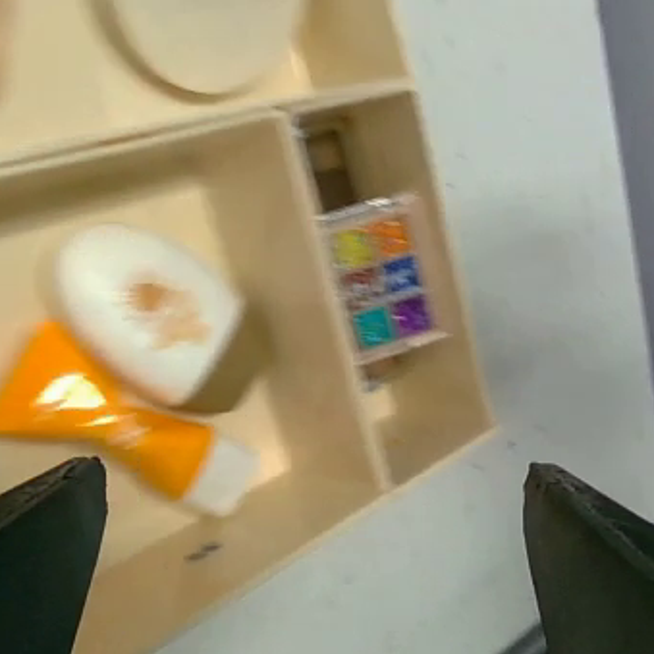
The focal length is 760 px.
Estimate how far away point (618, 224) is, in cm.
55.9
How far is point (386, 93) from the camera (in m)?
0.33
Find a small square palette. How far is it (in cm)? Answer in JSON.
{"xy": [373, 253], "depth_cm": 35.0}
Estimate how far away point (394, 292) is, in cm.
35.5
